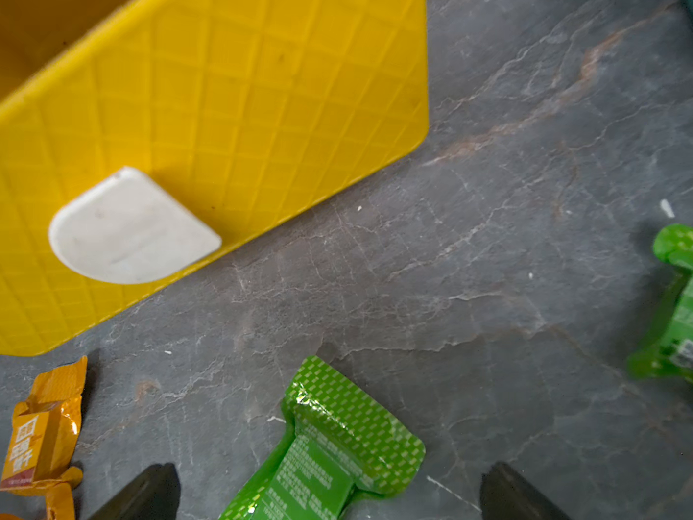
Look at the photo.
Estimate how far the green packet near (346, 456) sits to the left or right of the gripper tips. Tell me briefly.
0.007 m right, roughly.
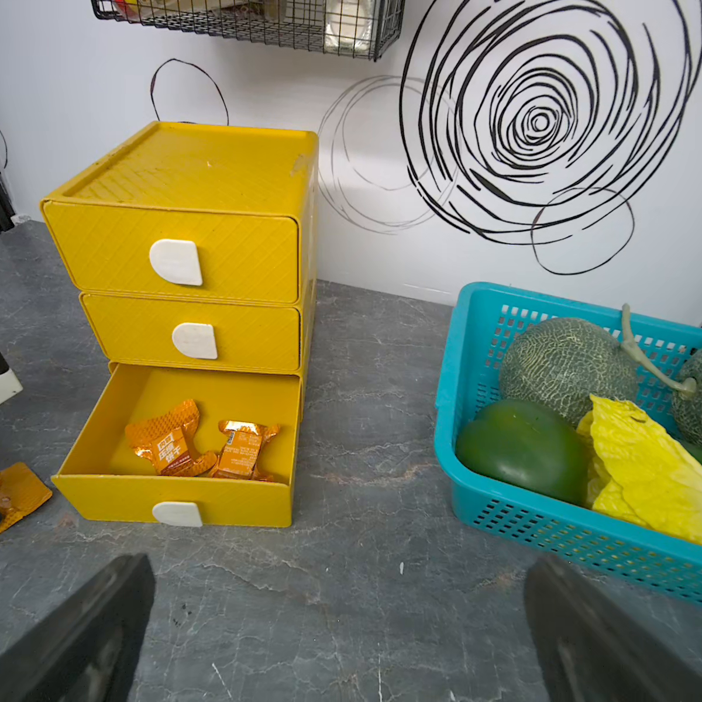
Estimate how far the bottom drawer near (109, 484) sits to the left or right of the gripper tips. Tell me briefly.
0.180 m left, roughly.
